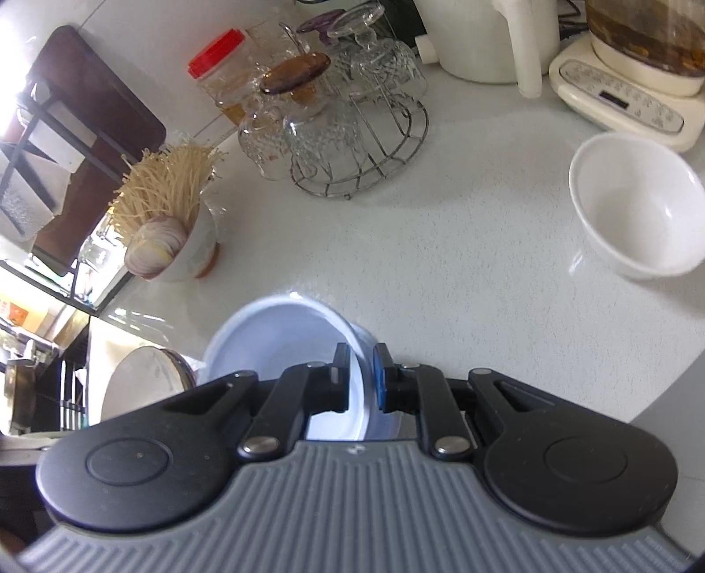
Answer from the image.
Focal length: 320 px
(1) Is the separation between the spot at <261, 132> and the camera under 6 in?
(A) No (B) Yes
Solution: A
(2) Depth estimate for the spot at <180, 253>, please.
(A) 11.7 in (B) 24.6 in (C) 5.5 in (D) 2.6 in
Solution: A
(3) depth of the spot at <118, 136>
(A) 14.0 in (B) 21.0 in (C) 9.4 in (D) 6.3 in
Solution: A
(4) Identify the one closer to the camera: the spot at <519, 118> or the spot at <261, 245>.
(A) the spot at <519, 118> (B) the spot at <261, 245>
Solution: A
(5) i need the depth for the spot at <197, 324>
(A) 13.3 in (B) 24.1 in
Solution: A
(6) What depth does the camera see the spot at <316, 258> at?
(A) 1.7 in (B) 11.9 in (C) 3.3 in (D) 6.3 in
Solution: B
